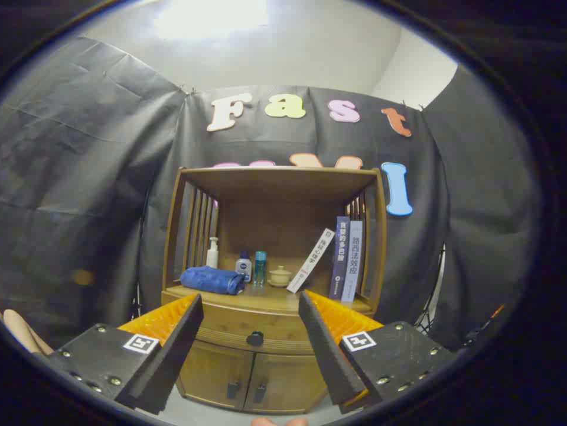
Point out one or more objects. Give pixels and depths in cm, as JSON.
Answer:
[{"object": "white pump bottle", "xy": [212, 252], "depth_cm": 65.5}, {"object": "countertop", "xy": [272, 297], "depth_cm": 48.3}, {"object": "small white-and-blue bottle", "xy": [243, 266], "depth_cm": 66.6}, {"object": "wooden top shelf", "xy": [278, 174], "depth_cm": 50.6}, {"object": "dark round knob", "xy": [254, 338], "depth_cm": 31.8}, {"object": "folded blue towel", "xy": [213, 279], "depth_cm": 46.0}]

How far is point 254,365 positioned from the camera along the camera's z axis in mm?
325

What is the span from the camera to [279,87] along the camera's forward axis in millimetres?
1090

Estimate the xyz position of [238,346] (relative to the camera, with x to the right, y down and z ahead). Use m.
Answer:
(-0.091, 0.359, 0.342)

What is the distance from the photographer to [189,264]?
21.49 inches

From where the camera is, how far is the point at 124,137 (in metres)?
0.59

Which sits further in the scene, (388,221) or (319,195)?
(388,221)

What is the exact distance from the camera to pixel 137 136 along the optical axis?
667mm

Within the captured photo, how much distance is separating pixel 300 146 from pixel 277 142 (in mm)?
120

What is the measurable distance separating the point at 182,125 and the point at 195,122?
0.315 ft

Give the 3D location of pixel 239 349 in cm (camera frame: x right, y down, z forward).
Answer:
(-8.9, 37.2, 34.2)

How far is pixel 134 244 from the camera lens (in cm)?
67.1

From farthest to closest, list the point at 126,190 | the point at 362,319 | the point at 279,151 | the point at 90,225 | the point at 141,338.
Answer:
the point at 279,151, the point at 126,190, the point at 90,225, the point at 362,319, the point at 141,338

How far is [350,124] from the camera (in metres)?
0.94

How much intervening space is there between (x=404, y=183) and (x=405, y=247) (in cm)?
34.5

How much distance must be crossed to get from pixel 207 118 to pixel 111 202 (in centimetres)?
83.4

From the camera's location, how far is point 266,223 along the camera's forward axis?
77.2cm

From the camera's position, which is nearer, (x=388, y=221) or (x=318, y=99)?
(x=388, y=221)
